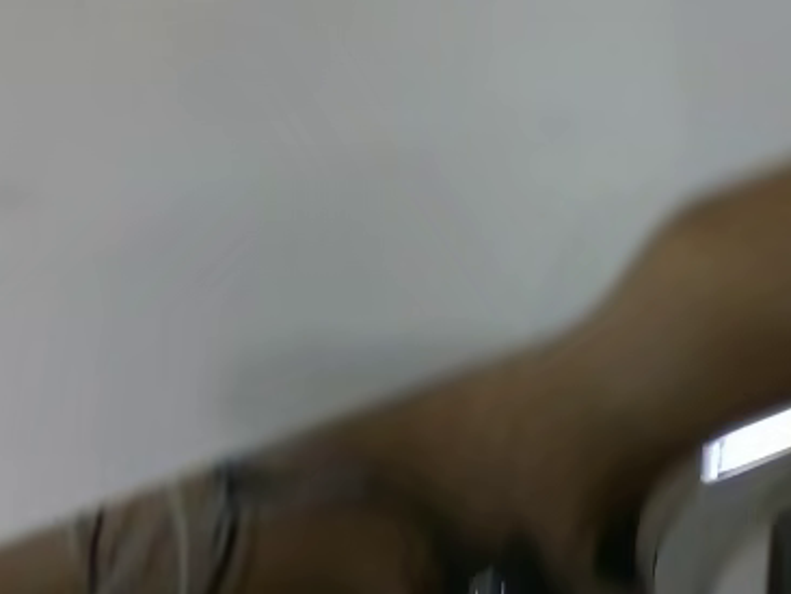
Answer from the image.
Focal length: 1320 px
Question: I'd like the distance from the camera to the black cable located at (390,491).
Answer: 17.3 in

